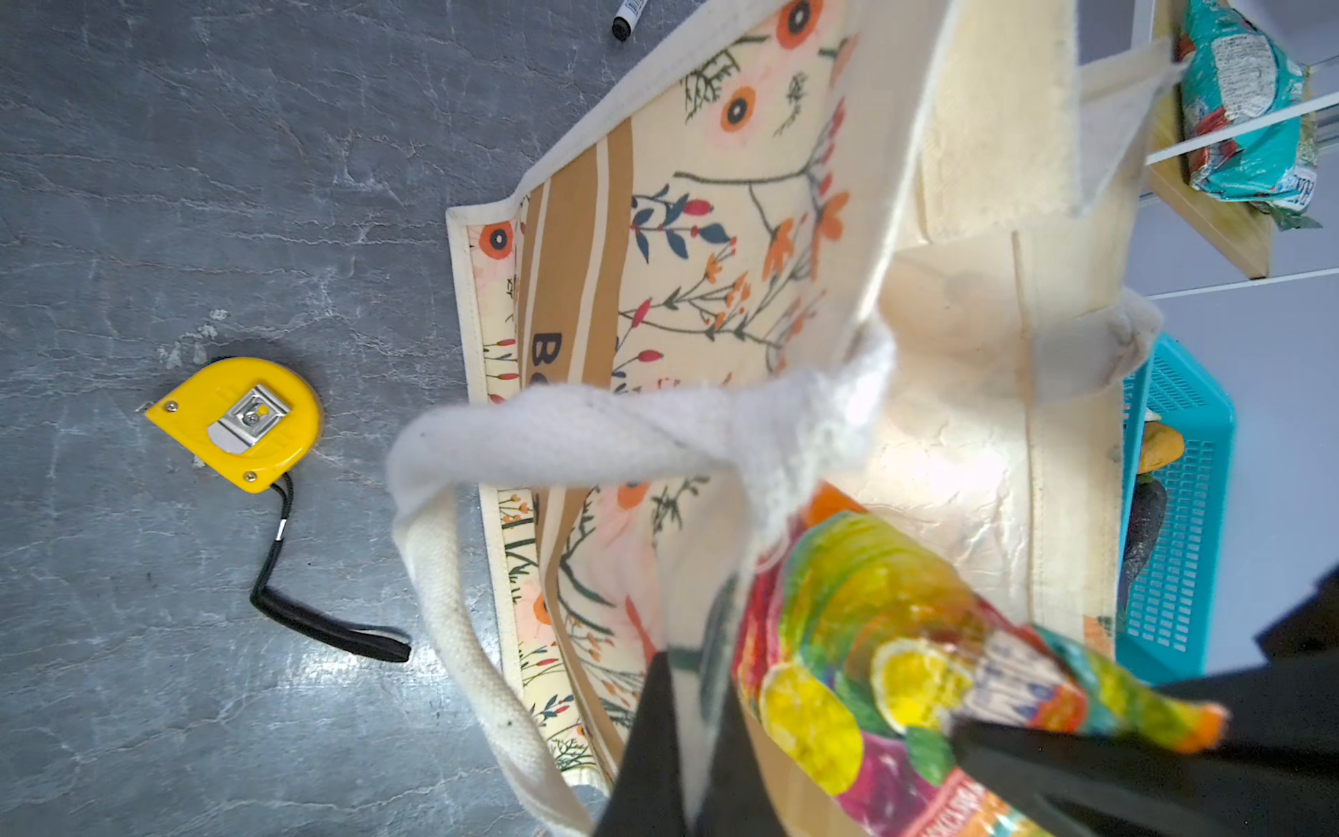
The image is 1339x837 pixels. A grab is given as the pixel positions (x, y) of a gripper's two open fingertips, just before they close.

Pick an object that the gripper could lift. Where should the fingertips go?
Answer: [[194, 469], [322, 363]]

